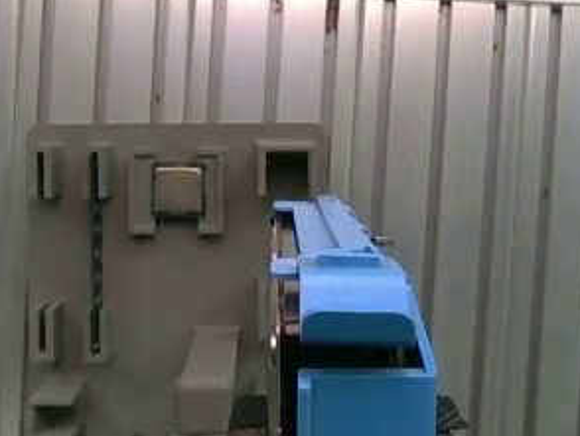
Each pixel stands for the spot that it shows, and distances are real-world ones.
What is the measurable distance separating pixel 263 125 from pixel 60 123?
143 mm

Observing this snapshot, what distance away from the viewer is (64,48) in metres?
0.543

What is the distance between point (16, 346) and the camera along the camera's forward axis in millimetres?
566

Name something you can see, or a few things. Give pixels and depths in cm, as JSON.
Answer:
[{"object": "disk", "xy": [362, 379], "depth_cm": 11.9}, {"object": "grey tray", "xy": [117, 320], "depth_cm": 55.8}]

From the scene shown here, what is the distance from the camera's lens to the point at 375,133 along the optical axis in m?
0.556

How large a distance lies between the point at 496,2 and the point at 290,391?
484 millimetres

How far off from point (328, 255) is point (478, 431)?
484 mm

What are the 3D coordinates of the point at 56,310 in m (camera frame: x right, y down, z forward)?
(-0.160, 0.063, 0.546)

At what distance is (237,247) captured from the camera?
21.79 inches

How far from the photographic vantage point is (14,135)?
54.9cm

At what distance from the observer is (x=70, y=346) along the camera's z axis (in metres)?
0.555

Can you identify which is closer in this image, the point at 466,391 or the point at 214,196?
the point at 214,196

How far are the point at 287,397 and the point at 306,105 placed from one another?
1.448 ft

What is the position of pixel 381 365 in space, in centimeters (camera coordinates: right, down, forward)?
(1.4, 2.3, 12.4)

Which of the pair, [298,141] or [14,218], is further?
[14,218]

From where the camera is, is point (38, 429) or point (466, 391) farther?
point (466, 391)

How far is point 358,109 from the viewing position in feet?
1.817

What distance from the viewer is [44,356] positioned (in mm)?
538
